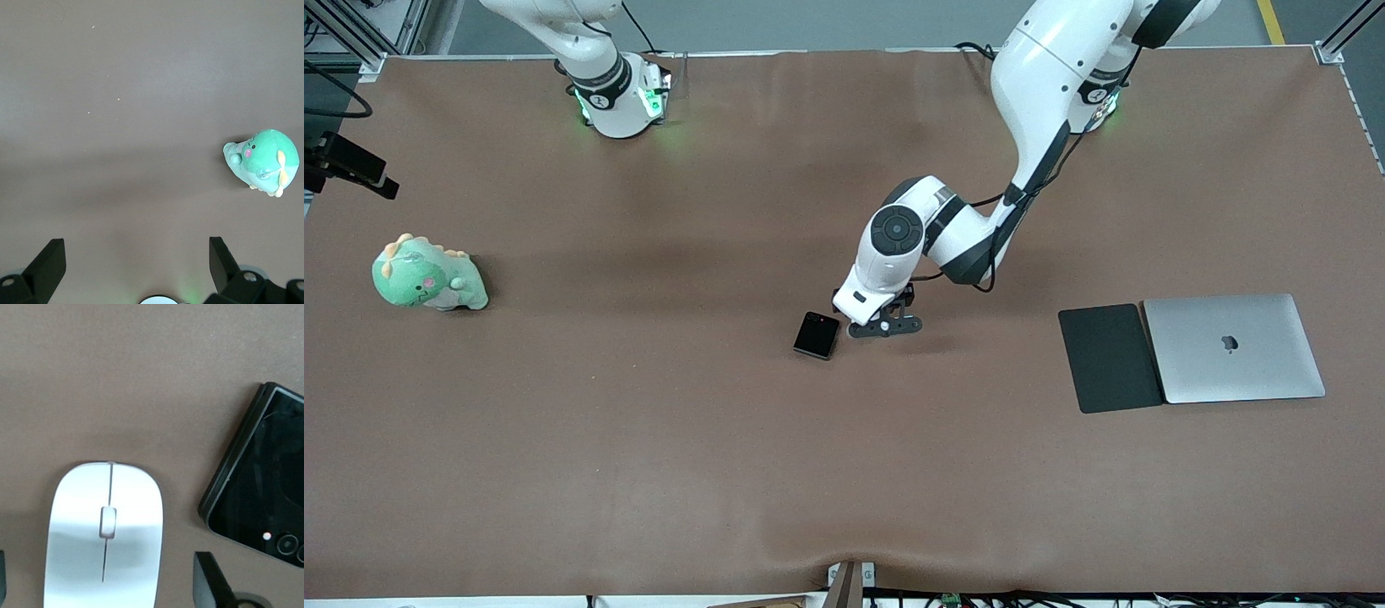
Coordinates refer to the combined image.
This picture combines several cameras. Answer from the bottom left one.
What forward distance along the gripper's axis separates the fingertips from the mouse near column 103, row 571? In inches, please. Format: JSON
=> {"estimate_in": 0.5}
